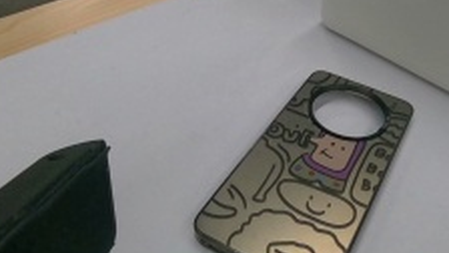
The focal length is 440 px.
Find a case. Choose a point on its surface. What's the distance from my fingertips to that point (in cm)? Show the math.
Where the fingertips would meet: at (308, 159), depth: about 11.4 cm
Case: at (307, 181), depth: about 24.8 cm
Forward = object depth - fingertip depth = 24.8 - 11.4 = 13.4 cm
Right of the fingertips: about 1.1 cm
Down from the fingertips: about 2.1 cm
Total distance = sqrt(forward^2 + right^2 + down^2) = sqrt(13.4^2 + 1.1^2 + 2.1^2) = 13.6 cm
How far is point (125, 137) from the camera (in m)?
0.278
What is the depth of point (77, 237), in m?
0.075
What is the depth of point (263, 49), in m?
0.359
